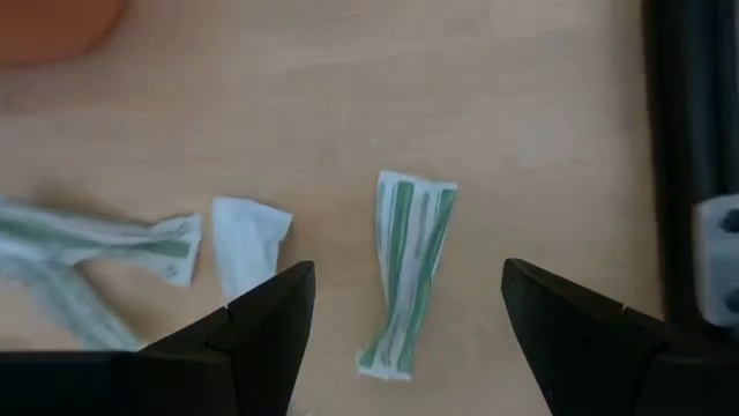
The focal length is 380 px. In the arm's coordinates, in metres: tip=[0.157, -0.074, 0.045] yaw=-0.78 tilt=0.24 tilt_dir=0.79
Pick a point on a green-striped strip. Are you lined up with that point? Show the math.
Green-striped strip: pixel (407, 268)
Going straight down, the gripper lands at: (395, 238)
Offset right in the image ≈ 0.006 m
Offset up in the image ≈ -0.014 m
Image right, in the arm's axes = (cos(yaw), sin(yaw)) = (cos(-0.78), sin(-0.78)) = (0.711, -0.703)
Image up, in the arm's axes = (-sin(yaw), cos(yaw)) = (0.703, 0.711)
Move = offset right × image right + offset up × image up = 0.006 × (0.711, -0.703) + (-0.014) × (0.703, 0.711) = (-0.006, -0.014) m
Target = tip + move = (0.157, -0.074) + (-0.006, -0.014) = (0.151, -0.088) m
Distance to move = √((-0.006)² + (-0.014)²) = 0.015 m
Lined up (within 0.02 m)? 0.015 < 0.02, so yes
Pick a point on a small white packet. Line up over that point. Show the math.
Small white packet: pixel (245, 244)
Going straight down, the gripper lands at: (395, 238)
Offset right in the image ≈ -0.066 m
Offset up in the image ≈ -0.003 m
Image right, in the arm's axes = (cos(yaw), sin(yaw)) = (cos(-0.78), sin(-0.78)) = (0.711, -0.703)
Image up, in the arm's axes = (-sin(yaw), cos(yaw)) = (0.703, 0.711)
Move = offset right × image right + offset up × image up = -0.066 × (0.711, -0.703) + (-0.003) × (0.703, 0.711) = (-0.049, 0.044) m
Target = tip + move = (0.157, -0.074) + (-0.049, 0.044) = (0.108, -0.030) m
Distance to move = √((-0.049)² + 0.044²) = 0.066 m
Lined up before the move (within 0.02 m)? 0.066 ≥ 0.02, so no
